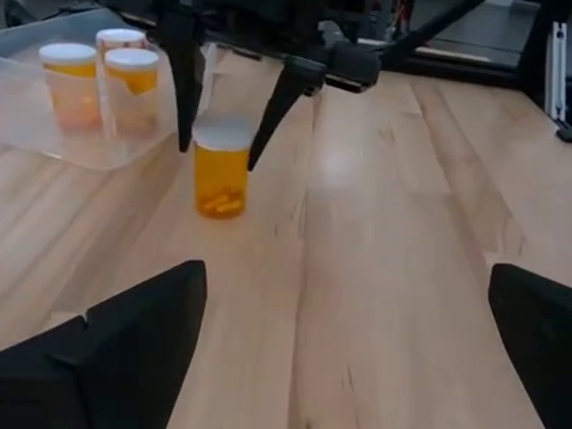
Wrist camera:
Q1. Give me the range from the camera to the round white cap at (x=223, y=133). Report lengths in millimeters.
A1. Looking through the camera, the round white cap at (x=223, y=133) is about 309 mm away.

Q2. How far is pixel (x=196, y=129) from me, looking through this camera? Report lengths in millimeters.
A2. In this image, the depth of pixel (x=196, y=129) is roughly 313 mm.

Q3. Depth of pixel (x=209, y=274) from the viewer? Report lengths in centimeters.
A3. The distance between the lens and pixel (x=209, y=274) is 29.2 cm.

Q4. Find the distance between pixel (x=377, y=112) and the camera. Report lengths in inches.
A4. The depth of pixel (x=377, y=112) is 21.8 in.

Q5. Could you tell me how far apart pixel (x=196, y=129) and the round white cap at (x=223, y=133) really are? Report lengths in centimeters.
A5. The direct distance between pixel (x=196, y=129) and the round white cap at (x=223, y=133) works out to 2.0 cm.

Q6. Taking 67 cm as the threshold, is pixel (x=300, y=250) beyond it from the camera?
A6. nope

